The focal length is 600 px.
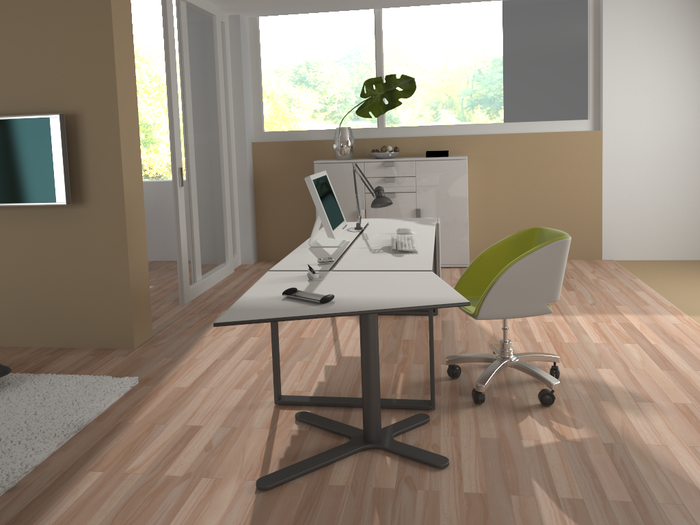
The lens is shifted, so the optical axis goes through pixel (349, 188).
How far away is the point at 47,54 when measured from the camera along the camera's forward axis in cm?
383

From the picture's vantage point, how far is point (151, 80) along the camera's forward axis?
13.1 m

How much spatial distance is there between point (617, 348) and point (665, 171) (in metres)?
2.95

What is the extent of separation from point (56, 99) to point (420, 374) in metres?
2.83

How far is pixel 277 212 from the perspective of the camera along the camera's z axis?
21.5ft

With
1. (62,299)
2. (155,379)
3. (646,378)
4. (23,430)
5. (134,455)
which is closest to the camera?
(134,455)

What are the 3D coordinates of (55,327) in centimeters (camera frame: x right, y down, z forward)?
(-196, 93, 401)

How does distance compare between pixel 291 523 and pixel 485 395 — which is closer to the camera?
pixel 291 523

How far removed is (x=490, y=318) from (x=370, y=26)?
4143 millimetres

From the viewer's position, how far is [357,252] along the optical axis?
3.34 metres

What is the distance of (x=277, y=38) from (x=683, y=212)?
4.50 meters

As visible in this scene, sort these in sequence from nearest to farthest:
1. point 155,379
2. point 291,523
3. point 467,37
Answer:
point 291,523
point 155,379
point 467,37

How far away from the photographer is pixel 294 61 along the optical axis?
648 cm

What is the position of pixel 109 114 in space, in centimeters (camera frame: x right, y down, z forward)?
(-152, -47, 381)

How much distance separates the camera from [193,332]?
167 inches

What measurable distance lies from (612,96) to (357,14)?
270cm

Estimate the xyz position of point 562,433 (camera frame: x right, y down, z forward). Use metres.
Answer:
(0.94, 1.08, 2.66)

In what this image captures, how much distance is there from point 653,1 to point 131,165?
5006 mm

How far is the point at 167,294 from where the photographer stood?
532cm

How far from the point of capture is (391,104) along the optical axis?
19.7 ft

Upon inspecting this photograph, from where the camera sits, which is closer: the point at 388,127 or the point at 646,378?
the point at 646,378

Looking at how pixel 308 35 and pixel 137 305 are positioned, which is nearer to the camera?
pixel 137 305

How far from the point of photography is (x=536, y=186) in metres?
6.12
